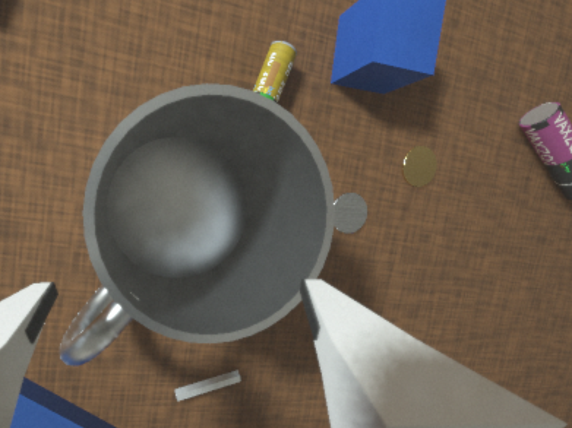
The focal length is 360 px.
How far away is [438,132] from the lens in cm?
25.6

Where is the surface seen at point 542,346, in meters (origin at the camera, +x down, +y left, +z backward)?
(0.107, -0.191, -0.315)

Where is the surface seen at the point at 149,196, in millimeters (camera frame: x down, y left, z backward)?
(-9, 72, -174)

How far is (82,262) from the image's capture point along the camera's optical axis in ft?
0.54

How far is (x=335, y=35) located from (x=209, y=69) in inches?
2.97

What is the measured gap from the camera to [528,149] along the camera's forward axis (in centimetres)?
29.0

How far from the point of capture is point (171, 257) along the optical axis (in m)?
0.18

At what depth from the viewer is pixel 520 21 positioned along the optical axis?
10.90 inches

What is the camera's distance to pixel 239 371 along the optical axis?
0.674ft

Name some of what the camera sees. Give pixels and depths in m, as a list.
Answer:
- mug (201, 219): 0.187 m
- cube (388, 38): 0.192 m
- coin (350, 212): 0.229 m
- battery (275, 70): 0.190 m

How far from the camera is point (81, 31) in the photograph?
16.1cm

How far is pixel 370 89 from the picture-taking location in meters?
0.23
